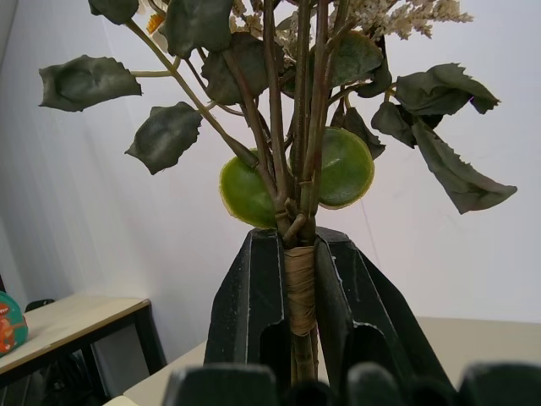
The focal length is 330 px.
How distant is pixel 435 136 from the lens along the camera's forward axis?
110 mm

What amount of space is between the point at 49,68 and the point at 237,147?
5.8 cm

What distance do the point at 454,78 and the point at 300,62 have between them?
55 millimetres

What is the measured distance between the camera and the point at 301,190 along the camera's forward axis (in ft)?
0.299

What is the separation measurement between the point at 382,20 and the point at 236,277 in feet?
0.274

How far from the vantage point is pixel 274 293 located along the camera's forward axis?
0.065 m

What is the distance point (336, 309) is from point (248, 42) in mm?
70

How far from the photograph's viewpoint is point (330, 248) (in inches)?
3.11

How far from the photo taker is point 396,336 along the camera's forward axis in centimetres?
6.0

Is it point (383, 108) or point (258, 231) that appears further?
point (383, 108)

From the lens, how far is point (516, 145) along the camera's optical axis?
45.2 centimetres

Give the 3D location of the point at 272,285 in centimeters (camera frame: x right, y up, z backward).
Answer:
(0.1, -1.6, -6.6)

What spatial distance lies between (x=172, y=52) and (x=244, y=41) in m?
0.021

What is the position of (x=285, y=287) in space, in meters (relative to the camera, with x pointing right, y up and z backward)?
(0.004, -0.017, -0.067)

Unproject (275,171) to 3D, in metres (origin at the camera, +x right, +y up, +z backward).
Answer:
(0.002, 0.009, -0.093)

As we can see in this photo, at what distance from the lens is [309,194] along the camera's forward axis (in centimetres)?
9.1

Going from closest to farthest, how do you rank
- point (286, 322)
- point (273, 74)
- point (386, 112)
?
point (286, 322) < point (273, 74) < point (386, 112)

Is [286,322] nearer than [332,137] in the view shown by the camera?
Yes

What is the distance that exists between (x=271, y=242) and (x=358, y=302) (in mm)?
27

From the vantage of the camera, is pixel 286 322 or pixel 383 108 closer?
pixel 286 322

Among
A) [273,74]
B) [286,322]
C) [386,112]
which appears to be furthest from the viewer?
[386,112]

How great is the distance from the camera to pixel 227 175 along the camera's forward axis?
0.319 feet

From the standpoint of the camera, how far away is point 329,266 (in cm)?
7.5
